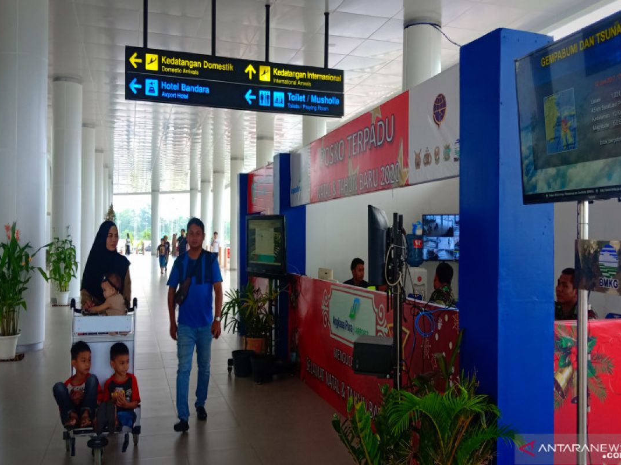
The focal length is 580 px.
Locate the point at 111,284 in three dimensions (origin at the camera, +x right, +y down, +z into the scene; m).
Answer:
(-1.48, 0.39, 4.30)

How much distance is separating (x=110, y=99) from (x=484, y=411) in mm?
12071

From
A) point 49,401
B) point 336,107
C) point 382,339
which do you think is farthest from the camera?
point 336,107

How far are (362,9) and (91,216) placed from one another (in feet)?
34.8

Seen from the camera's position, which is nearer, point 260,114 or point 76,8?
point 76,8

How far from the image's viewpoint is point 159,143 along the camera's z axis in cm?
1882

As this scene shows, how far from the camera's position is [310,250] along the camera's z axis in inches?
508

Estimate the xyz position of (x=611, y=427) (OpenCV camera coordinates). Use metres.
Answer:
(1.67, 1.08, 3.18)

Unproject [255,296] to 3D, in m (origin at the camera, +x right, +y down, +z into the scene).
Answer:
(-0.72, 0.85, 7.60)

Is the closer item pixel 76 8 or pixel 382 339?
pixel 382 339

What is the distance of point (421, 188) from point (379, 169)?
5.54 m

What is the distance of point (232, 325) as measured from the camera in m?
9.09

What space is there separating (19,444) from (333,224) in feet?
28.4

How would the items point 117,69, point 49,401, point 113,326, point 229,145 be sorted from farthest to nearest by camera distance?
1. point 229,145
2. point 117,69
3. point 49,401
4. point 113,326

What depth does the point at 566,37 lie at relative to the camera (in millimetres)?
2156

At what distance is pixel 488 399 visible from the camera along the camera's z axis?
281 centimetres

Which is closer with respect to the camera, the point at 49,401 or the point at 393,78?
the point at 49,401

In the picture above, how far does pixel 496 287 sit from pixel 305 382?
350 cm

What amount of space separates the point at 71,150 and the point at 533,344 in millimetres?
11023

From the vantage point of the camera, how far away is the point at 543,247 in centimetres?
288

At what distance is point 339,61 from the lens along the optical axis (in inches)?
396

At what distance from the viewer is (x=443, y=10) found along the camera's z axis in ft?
25.3

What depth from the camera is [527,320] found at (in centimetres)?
284
